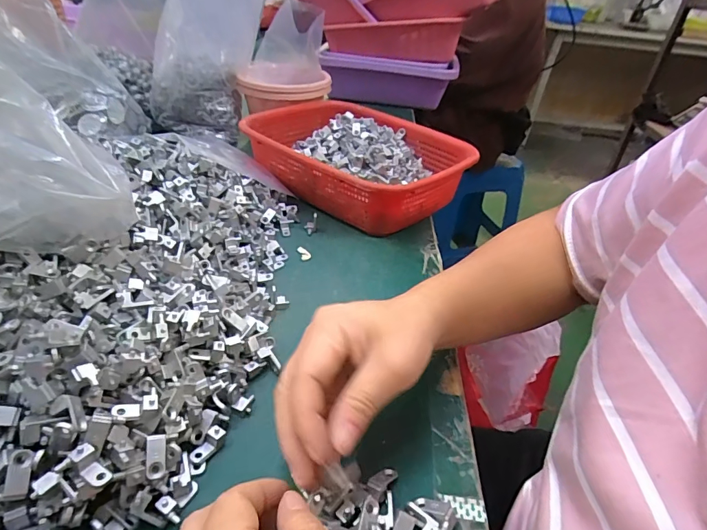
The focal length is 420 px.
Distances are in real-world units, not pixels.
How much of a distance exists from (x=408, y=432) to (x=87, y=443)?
0.622ft

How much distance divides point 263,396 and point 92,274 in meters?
0.14

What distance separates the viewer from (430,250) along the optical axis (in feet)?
1.55

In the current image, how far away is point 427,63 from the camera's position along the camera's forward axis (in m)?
0.81

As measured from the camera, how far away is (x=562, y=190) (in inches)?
87.27

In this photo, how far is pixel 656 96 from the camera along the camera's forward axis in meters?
1.38

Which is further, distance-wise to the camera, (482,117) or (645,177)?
(482,117)

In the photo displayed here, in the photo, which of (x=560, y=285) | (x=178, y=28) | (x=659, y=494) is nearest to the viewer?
(x=659, y=494)

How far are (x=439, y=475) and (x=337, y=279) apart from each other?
0.21 meters

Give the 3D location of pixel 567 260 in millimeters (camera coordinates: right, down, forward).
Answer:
(166, -4, 326)

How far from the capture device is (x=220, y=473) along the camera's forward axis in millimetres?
259

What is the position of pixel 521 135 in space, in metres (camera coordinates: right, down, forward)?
(0.493, -0.381, 1.233)

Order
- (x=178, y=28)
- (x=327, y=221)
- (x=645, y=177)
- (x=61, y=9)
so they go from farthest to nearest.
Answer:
1. (x=61, y=9)
2. (x=178, y=28)
3. (x=327, y=221)
4. (x=645, y=177)

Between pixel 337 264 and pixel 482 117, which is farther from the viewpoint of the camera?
pixel 482 117

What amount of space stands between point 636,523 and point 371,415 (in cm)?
13.1

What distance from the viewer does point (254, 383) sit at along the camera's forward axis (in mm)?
308

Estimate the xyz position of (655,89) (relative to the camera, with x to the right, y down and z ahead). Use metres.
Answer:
(0.988, -0.577, 1.380)

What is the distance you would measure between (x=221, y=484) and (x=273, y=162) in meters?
0.39

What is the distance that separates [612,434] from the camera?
0.700 feet

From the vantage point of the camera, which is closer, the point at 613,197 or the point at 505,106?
the point at 613,197

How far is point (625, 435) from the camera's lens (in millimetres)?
210

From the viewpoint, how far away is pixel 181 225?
37.3 centimetres

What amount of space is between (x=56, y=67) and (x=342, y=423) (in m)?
0.61
